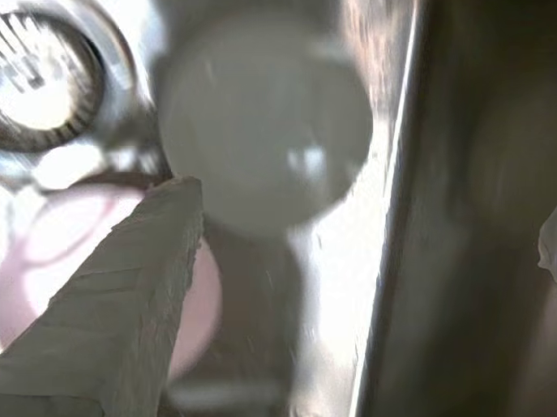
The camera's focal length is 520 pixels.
* **the pink bowl at pixel [27, 263] depth from viewpoint:** 13 inches
* **pixel [540, 406]/the mint bowl at pixel [265, 125] farther from lens:** The mint bowl at pixel [265, 125]
* **depth at pixel [54, 273]:** 13 inches
* **z offset pixel [297, 282] from pixel [512, 48]:** 4 inches
* **pixel [332, 400] depth (from camera):** 15 inches
